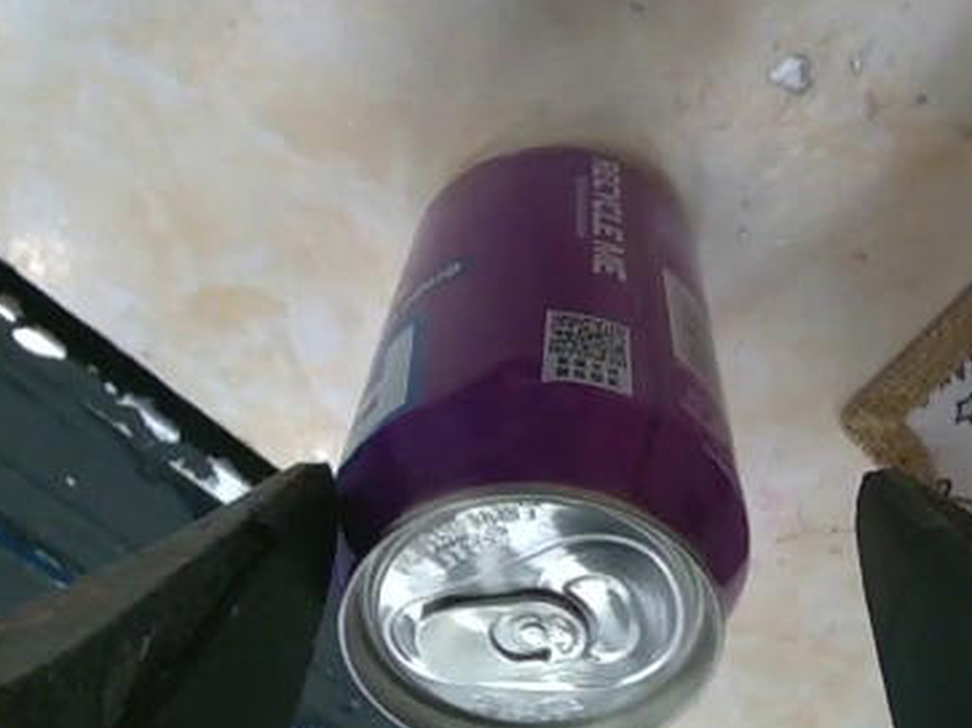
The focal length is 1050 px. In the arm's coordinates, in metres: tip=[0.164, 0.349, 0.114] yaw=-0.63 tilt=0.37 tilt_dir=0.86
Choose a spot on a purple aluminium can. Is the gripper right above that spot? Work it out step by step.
Purple aluminium can: at (547, 547)
Where the gripper would land: (600, 469)
Gap right in the image: about -0.007 m
Gap up in the image: about -0.002 m
Image right, in the arm's axes = (cos(yaw), sin(yaw)) = (cos(-0.63), sin(-0.63)) = (0.808, -0.589)
Image up, in the arm's axes = (-sin(yaw), cos(yaw)) = (0.589, 0.808)
Move = gap right * image right + gap up * image up = -0.007 * (0.808, -0.589) + (-0.002) * (0.589, 0.808) = (-0.007, 0.003) m
New position = tip + move = (0.164, 0.349) + (-0.007, 0.003) = (0.157, 0.352) m
Length of the move = sqrt((-0.007)^2 + 0.003^2) = 0.008 m
Lined up (within 0.02 m)? 0.008 < 0.02, so yes
